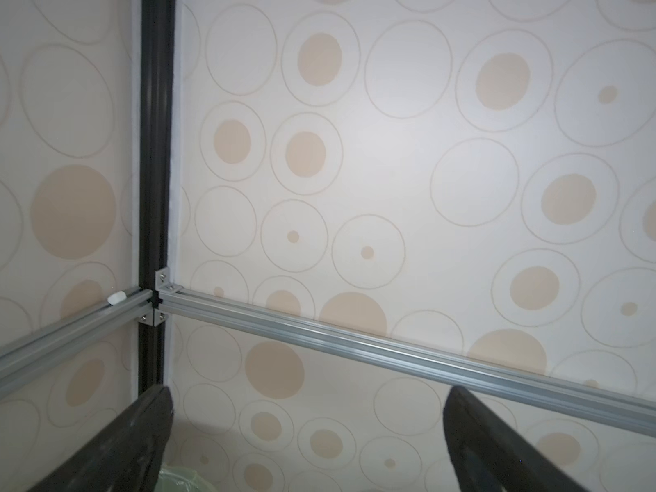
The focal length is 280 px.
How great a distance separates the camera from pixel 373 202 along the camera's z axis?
15.38 inches

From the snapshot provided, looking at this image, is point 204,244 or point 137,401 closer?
point 137,401

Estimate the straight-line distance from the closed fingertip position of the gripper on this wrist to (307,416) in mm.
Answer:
451

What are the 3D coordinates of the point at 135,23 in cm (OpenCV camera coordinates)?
(-25.0, -27.0, 33.8)

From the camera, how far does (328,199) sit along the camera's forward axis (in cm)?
39.6

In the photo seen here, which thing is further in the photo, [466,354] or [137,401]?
[466,354]

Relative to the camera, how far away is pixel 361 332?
42.4 centimetres

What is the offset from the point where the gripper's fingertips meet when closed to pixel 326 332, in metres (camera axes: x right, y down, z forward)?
(0.004, 0.071, 0.319)

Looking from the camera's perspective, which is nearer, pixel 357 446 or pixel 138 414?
pixel 138 414

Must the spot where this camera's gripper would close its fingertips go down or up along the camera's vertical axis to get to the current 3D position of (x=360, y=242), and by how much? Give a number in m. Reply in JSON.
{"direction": "up", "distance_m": 0.055}

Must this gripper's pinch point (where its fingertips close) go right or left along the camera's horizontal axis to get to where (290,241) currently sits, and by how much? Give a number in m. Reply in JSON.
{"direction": "left", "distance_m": 0.051}

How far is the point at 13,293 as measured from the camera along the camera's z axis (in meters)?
0.25

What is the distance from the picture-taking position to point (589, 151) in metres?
0.35

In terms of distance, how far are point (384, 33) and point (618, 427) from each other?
560 millimetres

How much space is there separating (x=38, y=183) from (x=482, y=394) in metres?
0.62

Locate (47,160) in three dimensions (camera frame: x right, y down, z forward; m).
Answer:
(-0.292, -0.083, 0.263)

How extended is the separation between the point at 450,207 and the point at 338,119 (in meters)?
0.19

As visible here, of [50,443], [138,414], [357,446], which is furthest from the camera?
[357,446]

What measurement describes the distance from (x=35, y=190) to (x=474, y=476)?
40.0cm

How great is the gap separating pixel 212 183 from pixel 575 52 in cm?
47.8

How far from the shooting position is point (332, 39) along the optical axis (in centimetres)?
35.4

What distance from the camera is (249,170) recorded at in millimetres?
399

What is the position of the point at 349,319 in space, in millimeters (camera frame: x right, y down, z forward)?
(31, 107, 432)

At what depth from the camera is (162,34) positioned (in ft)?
1.15

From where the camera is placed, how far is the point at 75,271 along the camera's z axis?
314mm

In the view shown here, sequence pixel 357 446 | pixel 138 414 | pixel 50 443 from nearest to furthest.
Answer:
1. pixel 138 414
2. pixel 50 443
3. pixel 357 446

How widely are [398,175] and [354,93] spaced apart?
0.12 m
